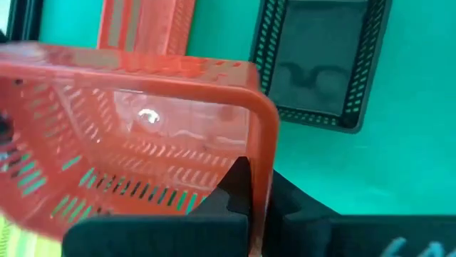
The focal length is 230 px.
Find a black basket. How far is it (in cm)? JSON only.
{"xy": [328, 95], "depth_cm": 25.4}
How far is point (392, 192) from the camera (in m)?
0.229
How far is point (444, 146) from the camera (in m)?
0.216
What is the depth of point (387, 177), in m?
0.232
